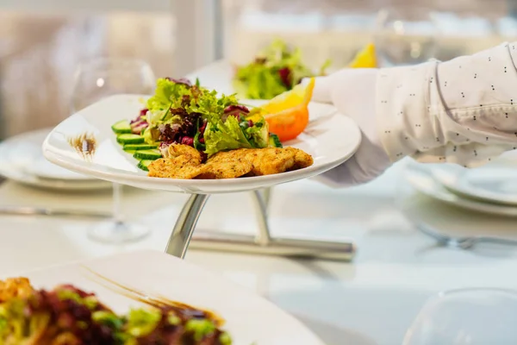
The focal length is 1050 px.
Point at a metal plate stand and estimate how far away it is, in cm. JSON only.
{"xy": [248, 241], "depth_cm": 109.3}
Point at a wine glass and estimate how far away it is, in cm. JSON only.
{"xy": [95, 90], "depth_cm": 110.1}
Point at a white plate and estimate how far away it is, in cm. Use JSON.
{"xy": [123, 167], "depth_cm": 85.0}
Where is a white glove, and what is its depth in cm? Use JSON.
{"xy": [364, 115], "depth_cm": 101.6}
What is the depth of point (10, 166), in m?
1.290
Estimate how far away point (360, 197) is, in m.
1.274
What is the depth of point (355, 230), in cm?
116.3
